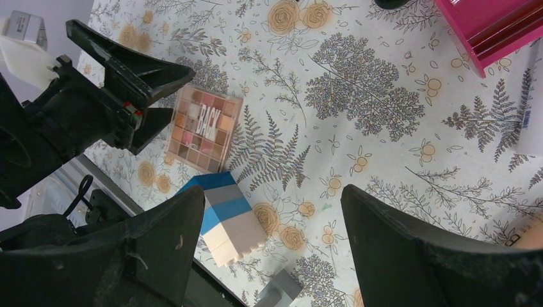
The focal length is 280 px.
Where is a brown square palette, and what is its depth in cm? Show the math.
Location: (206, 113)
Endpoints: (190, 165), (211, 93)
Apparent size = sqrt((211 - 190)^2 + (165 - 93)^2) = 75 px
True size ≈ 10.4 cm
Depth = focal length * true size / apparent size = 280 * 10.4 / 75 = 38.8 cm
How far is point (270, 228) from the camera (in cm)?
33.3
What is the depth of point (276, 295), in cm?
29.7
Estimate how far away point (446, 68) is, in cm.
24.6
